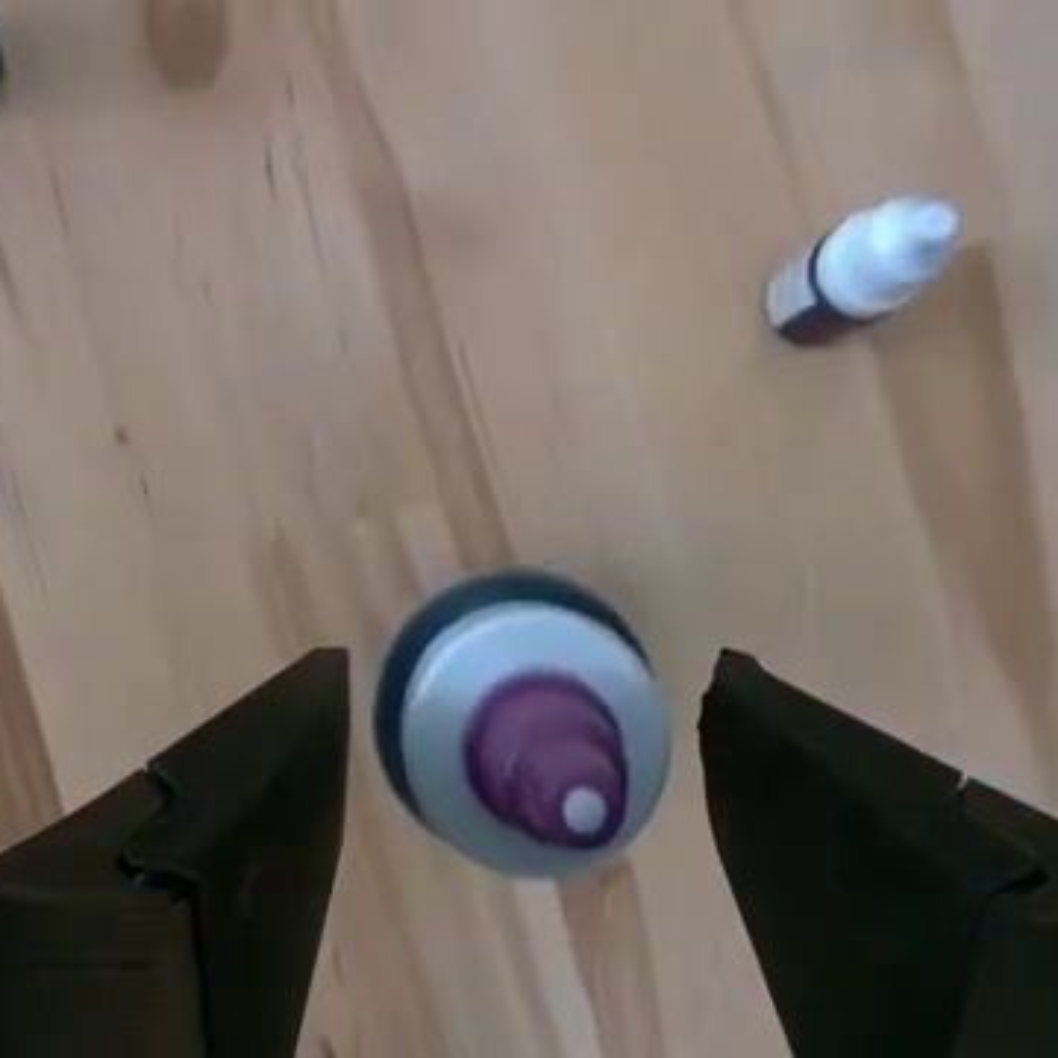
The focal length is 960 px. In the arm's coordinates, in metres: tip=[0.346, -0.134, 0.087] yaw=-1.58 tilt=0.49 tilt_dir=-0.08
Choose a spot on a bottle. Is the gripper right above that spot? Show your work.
Bottle: at (877, 260)
Spot straight below the gripper: (545, 703)
Gap right in the picture ≈ 0.063 m
Gap up in the picture ≈ 0.074 m
Picture right, in the arm's axes = (cos(yaw), sin(yaw)) = (cos(-1.58), sin(-1.58)) = (-0.009, -1.000)
Picture up, in the arm's axes = (-sin(yaw), cos(yaw)) = (1.000, -0.009)
Move = gap right * picture right + gap up * picture up = 0.063 * (-0.009, -1.000) + 0.074 * (1.000, -0.009) = (0.073, -0.064) m
Goal = tip + move = (0.346, -0.134) + (0.073, -0.064) = (0.419, -0.198) m
Length of the move = sqrt(0.073^2 + (-0.064)^2) = 0.097 m
Lined up (within 0.02 m)? 0.097 >= 0.02, so no
